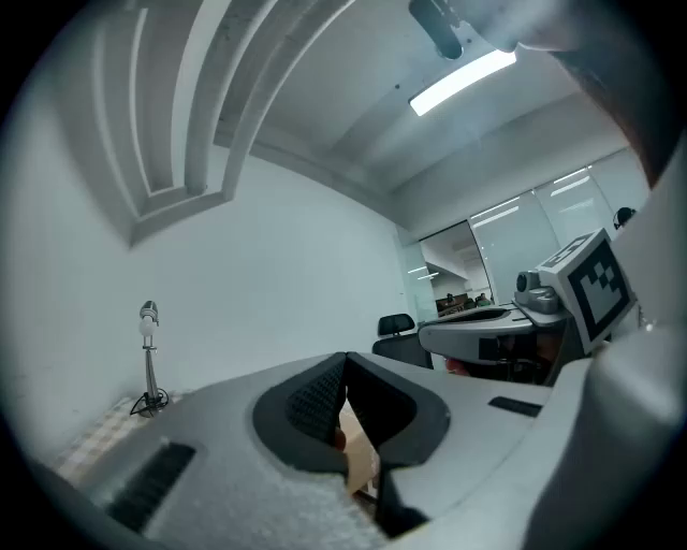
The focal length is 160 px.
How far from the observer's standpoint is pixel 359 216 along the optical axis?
174.4 centimetres

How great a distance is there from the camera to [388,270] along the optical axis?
70.39 inches

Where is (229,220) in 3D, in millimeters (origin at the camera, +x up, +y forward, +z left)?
(339, 841, 696)

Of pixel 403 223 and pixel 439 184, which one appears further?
pixel 403 223

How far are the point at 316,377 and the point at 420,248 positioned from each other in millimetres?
2932

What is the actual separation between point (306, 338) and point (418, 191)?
9.269 ft

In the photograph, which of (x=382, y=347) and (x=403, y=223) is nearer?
(x=382, y=347)

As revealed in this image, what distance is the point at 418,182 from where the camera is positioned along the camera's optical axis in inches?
95.28

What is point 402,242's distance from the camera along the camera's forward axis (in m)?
2.27

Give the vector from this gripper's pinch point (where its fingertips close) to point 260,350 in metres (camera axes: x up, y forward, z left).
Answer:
(-0.349, 0.660, 0.454)

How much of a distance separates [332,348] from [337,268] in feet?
2.02

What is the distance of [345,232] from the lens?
1494mm

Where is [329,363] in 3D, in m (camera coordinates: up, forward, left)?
(-0.052, 0.089, 0.008)

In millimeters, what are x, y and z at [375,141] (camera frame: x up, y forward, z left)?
(1865, 1829, -443)

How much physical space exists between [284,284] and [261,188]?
2.449 feet

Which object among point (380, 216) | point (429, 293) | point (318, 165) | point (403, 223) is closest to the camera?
point (318, 165)

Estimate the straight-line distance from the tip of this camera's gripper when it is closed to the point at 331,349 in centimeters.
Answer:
104.2

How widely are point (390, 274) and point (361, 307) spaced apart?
661mm

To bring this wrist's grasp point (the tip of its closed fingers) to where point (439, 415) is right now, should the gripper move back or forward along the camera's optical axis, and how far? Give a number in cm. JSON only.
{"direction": "back", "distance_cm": 6.8}

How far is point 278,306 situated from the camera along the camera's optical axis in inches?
35.86

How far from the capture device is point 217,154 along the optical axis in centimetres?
85.2

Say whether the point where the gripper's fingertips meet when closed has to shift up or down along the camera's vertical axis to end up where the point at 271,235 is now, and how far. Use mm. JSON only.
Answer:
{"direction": "up", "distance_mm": 321}

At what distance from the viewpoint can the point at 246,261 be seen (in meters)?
0.86

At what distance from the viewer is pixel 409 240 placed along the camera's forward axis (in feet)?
8.16

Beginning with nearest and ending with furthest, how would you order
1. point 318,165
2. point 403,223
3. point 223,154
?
point 223,154
point 318,165
point 403,223

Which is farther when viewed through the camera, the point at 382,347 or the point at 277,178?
the point at 382,347

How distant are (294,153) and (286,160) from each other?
20.9cm
